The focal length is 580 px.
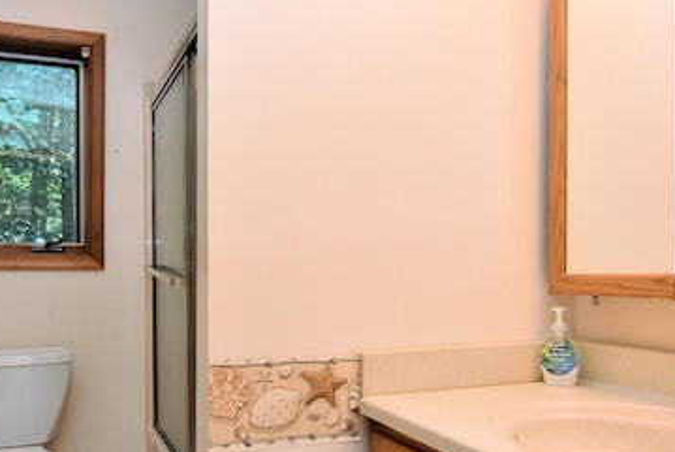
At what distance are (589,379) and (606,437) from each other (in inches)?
12.4

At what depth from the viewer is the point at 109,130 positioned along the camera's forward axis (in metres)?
2.41

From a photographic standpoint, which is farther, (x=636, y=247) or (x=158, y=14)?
(x=158, y=14)

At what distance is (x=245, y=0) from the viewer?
1.26 meters

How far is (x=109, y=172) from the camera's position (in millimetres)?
2387

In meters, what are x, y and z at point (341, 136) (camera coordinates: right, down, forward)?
(0.00, -0.20, 1.34)

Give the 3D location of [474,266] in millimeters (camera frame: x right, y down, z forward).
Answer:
(331, 105, 1472)

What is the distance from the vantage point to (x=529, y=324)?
154 centimetres

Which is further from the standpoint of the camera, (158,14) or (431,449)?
(158,14)

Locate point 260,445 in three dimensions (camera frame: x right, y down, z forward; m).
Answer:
(-0.17, 0.48, 1.22)

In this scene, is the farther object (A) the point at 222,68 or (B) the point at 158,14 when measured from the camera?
(B) the point at 158,14

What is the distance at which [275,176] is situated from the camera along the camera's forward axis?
126cm

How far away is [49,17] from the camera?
7.70 feet

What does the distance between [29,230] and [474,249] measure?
1.84 m

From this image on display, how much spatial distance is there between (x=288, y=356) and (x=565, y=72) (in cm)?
98

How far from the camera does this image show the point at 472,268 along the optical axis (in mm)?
1469

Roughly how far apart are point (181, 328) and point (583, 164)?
47.8 inches

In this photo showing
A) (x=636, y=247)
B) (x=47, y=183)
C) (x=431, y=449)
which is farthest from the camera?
(x=47, y=183)

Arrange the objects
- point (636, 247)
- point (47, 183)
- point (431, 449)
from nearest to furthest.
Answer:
point (431, 449) < point (636, 247) < point (47, 183)

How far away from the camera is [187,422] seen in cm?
165

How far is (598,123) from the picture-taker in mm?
1488

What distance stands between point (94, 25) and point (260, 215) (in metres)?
1.68

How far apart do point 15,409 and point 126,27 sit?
1631 mm
